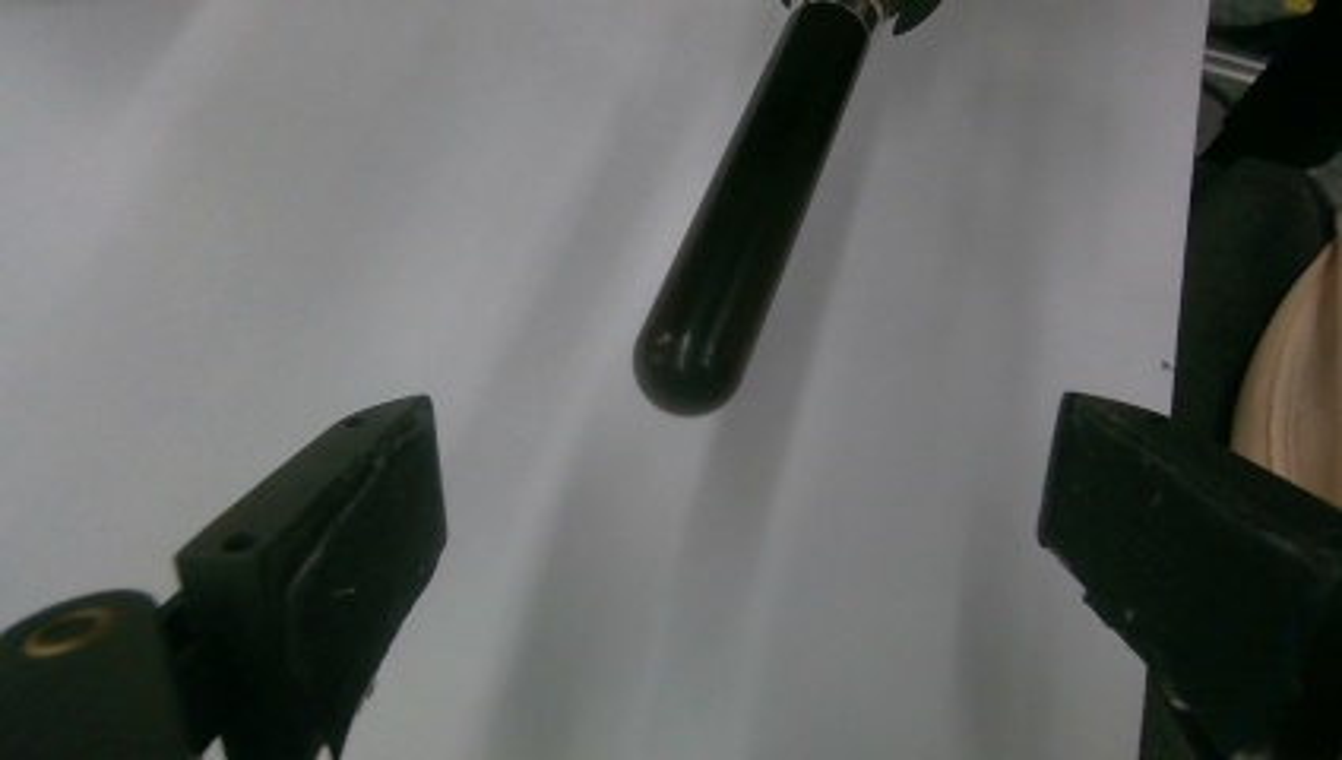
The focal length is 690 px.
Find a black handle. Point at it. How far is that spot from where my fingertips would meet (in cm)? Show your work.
Where the fingertips would meet: at (730, 426), depth ≈ 11.4 cm
Black handle: at (707, 321), depth ≈ 9.3 cm
Forward = object depth − fingertip depth = 9.3 − 11.4 = -2.1 cm
Right of the fingertips ≈ -0.5 cm
Down from the fingertips ≈ -1.5 cm
Distance = √(forward² + right² + down²) = √((-2.1)² + (-0.5)² + (-1.5)²) = 2.6 cm
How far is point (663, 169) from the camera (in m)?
0.184
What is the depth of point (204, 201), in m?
0.172
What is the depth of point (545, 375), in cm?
16.4
